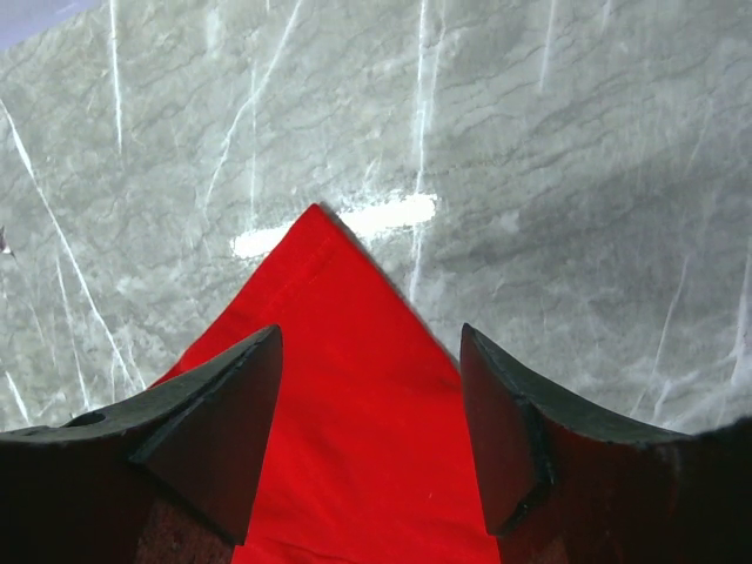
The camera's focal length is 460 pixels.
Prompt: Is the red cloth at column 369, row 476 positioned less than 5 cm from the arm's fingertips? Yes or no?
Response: No

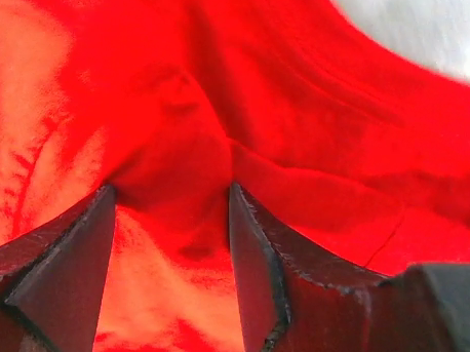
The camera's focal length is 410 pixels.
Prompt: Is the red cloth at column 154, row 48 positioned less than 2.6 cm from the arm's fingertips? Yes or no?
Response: No

